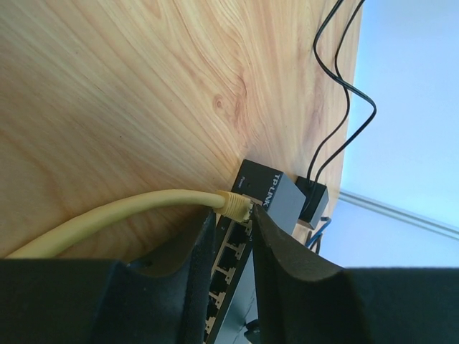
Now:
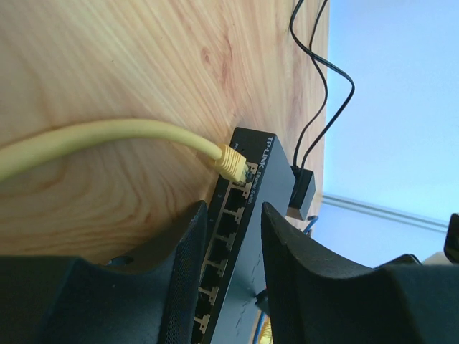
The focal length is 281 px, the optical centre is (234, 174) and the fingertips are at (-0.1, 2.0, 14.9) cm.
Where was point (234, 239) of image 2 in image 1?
[233, 273]
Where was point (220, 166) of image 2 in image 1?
[222, 213]
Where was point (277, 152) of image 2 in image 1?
[284, 184]
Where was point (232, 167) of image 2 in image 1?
[235, 211]
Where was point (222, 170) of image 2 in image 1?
[225, 214]
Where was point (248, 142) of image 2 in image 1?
[255, 176]
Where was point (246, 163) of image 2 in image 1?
[250, 201]
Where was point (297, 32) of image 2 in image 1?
[321, 48]
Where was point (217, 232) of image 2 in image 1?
[218, 264]
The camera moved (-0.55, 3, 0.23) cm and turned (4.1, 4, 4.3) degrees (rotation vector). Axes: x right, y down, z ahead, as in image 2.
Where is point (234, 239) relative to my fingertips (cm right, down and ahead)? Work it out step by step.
In image 1: (233, 273)
Lens distortion: small
With the camera's turn undone = (233, 273) rotated by (-4.1, -4, -4.3) degrees = (221, 297)
Shift in y = 297 - 239 = 58 px
Pixels from centre = 297 - 174 = 123 px
Depth = (focal length · move down - pixels from centre · move ahead) / shift = (281 · 3 - 123 · 0.23) / 58 = (843 - 28.29) / 58 = 814.71 / 58 = 14.0 cm
Right of the camera = (x - centre x) · depth / focal length = (234 - 234) · 14.0 / 281 = 0.0 cm
Down from the camera = (y - centre y) · depth / focal length = (239 - 174) · 14.0 / 281 = 3.2 cm
Offset = (right, down, depth) - fingertips = (0.0, 3.2, 14.0) - (-0.1, 2.0, 14.9) = (0.1, 1.2, -0.9) cm
Would closing now pinch that exact spot? yes
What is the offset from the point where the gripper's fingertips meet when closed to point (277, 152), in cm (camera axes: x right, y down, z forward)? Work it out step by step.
In image 1: (284, 184)
Lens distortion: small
With the camera's turn undone = (284, 184) rotated by (-4.1, -4, -4.3) degrees = (266, 201)
Shift in y = 201 - 152 = 49 px
Pixels from centre = 201 - 174 = 27 px
Depth = (focal length · move down - pixels from centre · move ahead) / shift = (281 · 3 - 27 · 0.23) / 49 = (843 - 6.21) / 49 = 836.79 / 49 = 17.1 cm
Right of the camera = (x - centre x) · depth / focal length = (277 - 234) · 17.1 / 281 = 2.6 cm
Down from the camera = (y - centre y) · depth / focal length = (152 - 174) · 17.1 / 281 = -1.3 cm
Offset = (right, down, depth) - fingertips = (2.6, -1.3, 17.1) - (-0.1, 2.0, 14.9) = (2.7, -3.3, 2.2) cm
Would closing now pinch that exact spot? no
